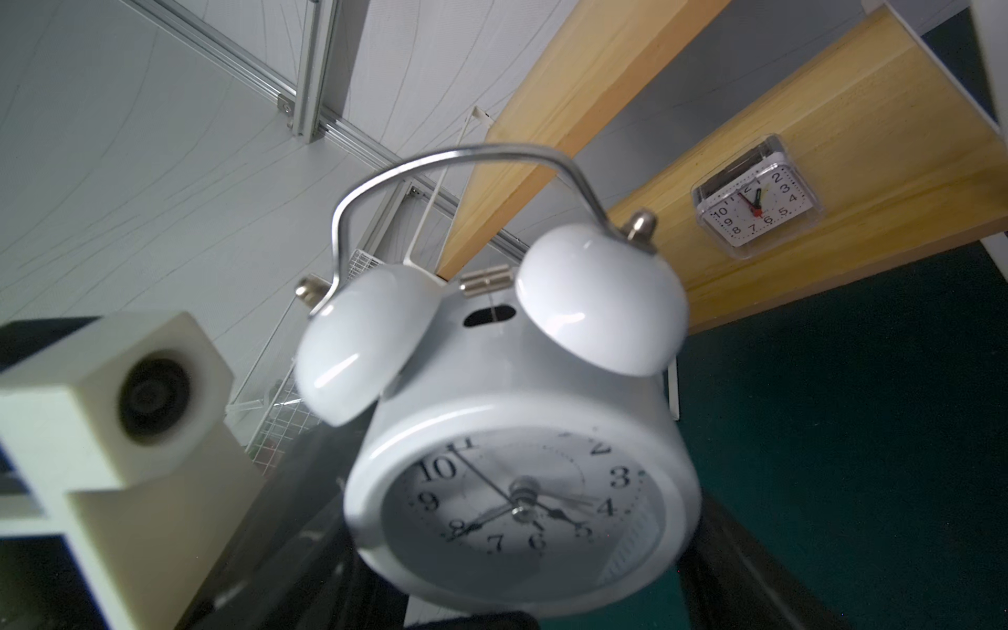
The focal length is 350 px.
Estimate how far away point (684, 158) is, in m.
0.359
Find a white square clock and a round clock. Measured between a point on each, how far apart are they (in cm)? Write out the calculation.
White square clock: at (757, 204), depth ≈ 23.0 cm
Round clock: at (529, 418), depth ≈ 6.5 cm
Offset across the image ≈ 17.4 cm
Depth offset = 23.0 - 6.5 = 16.5 cm
Straight-line distance = √(offset across the image² + depth offset²) = √(17.4² + 16.5²) = 24.0 cm
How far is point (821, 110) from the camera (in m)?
0.258
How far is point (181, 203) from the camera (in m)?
0.522
